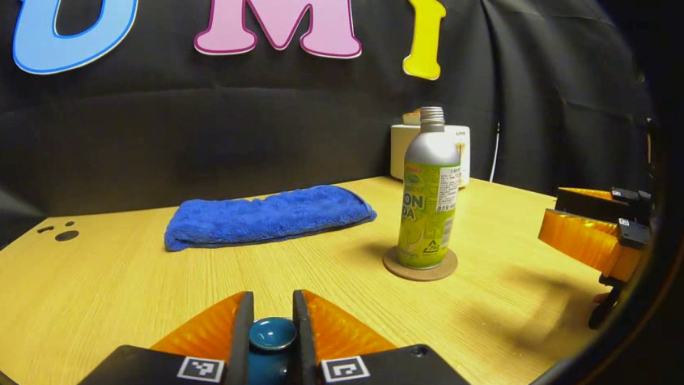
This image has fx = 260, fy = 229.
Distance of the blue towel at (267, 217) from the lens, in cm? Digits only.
40.2
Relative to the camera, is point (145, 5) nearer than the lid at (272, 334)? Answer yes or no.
No.
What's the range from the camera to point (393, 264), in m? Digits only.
0.294
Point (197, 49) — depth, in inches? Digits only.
13.7
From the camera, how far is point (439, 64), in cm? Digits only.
60.6
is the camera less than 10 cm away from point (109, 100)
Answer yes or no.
No.
